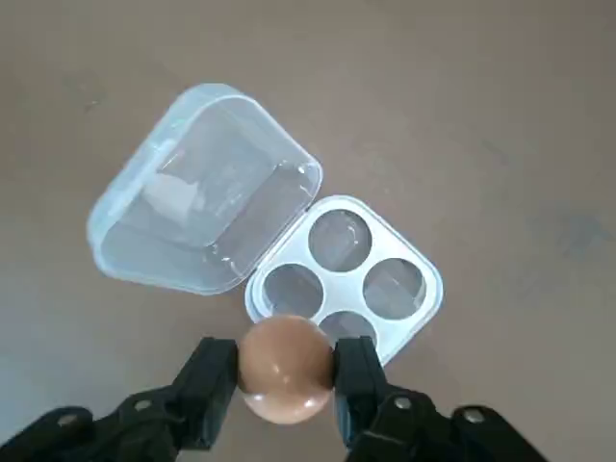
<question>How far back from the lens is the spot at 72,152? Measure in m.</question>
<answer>0.272 metres</answer>
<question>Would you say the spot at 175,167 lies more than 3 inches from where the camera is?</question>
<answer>yes</answer>
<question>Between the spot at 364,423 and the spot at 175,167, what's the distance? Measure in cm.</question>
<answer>13.3 centimetres</answer>
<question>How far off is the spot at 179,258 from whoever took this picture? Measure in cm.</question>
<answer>20.8 centimetres</answer>
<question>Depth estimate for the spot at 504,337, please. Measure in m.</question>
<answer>0.267 metres</answer>
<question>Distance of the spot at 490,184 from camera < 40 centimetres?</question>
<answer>yes</answer>
